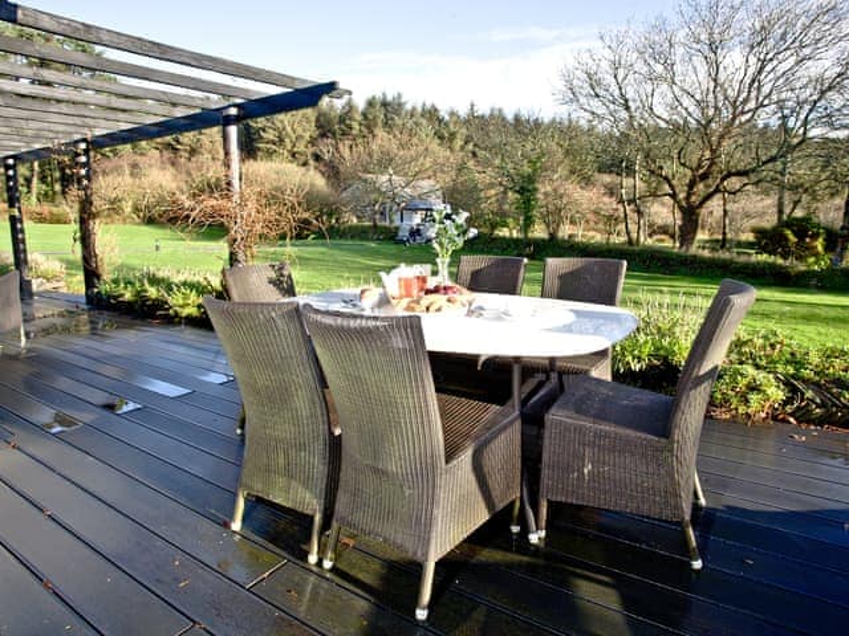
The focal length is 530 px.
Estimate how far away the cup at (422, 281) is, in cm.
269.5
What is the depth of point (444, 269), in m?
2.840
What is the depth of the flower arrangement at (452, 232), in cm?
275.4
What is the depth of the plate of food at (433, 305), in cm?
245.3
